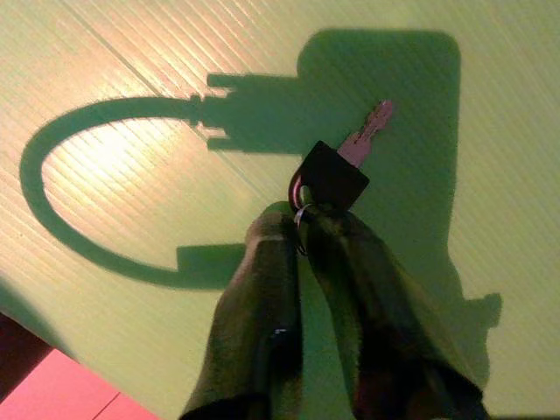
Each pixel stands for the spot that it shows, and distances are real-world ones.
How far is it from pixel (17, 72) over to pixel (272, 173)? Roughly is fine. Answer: 3 inches
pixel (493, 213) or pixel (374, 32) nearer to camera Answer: Pixel (374, 32)
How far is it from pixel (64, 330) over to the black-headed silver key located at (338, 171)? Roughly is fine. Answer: 4 inches
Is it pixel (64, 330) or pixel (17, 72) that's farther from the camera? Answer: Pixel (64, 330)
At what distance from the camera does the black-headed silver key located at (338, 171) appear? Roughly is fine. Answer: 4 inches
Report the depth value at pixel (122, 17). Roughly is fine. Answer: 4 inches
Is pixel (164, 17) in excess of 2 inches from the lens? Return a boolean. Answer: True
